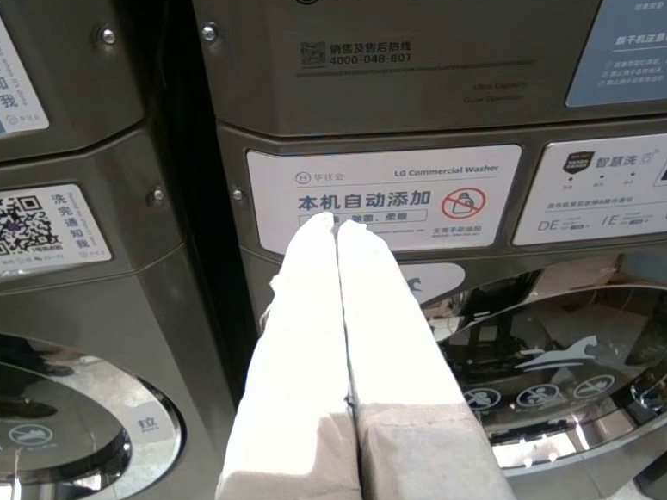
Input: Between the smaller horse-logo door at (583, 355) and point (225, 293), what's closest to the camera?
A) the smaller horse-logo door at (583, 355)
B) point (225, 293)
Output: B
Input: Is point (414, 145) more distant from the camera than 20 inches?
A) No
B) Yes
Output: A
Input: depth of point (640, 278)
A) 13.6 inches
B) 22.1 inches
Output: B
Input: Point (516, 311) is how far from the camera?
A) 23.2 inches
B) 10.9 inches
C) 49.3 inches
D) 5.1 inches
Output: A
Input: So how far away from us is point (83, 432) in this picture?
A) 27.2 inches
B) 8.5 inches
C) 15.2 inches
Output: A
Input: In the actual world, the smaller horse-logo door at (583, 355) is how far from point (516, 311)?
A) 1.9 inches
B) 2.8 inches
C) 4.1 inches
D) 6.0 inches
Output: D
